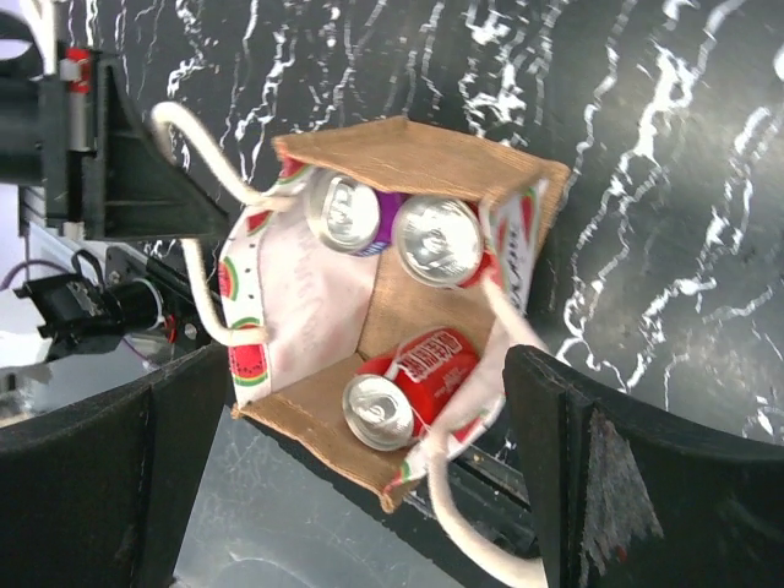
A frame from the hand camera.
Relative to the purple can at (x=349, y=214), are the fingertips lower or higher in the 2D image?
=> lower
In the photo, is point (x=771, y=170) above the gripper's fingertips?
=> yes
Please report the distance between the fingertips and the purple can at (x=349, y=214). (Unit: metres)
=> 0.162
